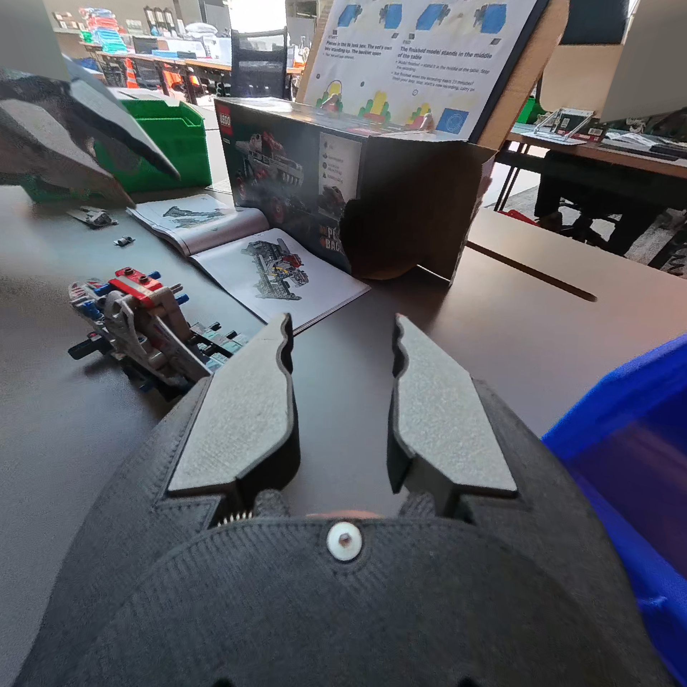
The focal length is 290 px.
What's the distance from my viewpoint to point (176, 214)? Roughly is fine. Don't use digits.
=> Forty-three centimetres.
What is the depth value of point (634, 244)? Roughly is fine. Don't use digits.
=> Two hundred twenty-six centimetres.
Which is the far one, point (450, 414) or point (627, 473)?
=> Point (627, 473).
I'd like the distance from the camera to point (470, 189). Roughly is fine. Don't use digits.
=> Twenty-seven centimetres.
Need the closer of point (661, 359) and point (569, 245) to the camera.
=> Point (661, 359).
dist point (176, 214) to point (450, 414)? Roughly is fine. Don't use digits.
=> Forty-nine centimetres.
